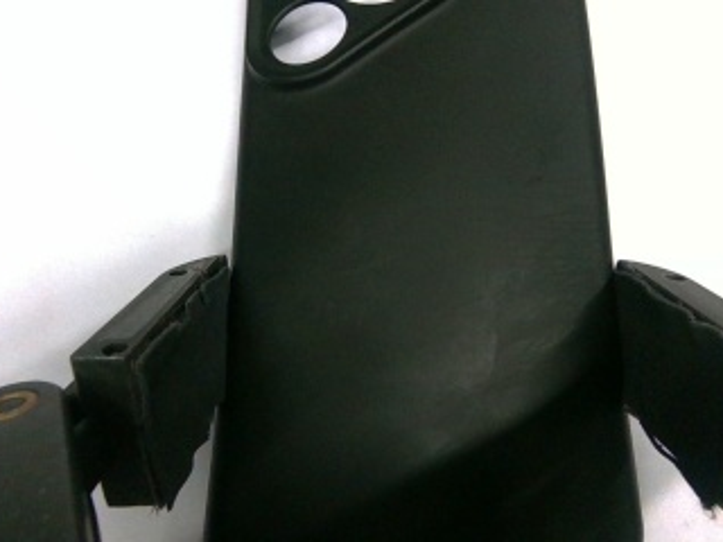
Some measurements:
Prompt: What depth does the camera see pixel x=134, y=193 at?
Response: about 11.4 cm

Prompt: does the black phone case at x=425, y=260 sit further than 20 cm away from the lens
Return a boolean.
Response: false

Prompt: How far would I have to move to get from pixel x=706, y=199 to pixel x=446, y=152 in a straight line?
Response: about 6.7 cm

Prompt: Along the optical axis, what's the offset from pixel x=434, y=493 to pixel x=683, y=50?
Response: about 4.9 cm

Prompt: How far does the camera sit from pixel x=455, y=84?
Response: about 9.7 cm

